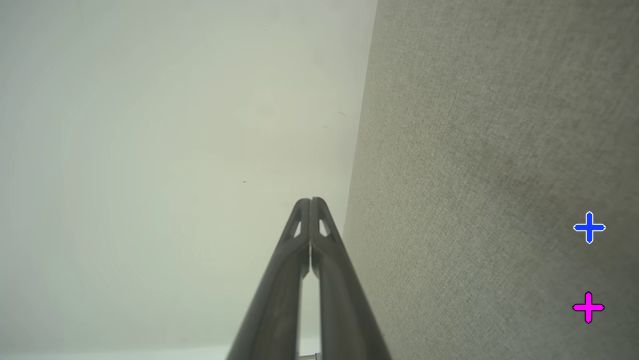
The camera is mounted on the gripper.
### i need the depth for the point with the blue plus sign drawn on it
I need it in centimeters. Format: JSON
{"answer_cm": 10}

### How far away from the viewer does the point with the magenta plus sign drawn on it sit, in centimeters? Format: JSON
{"answer_cm": 10}

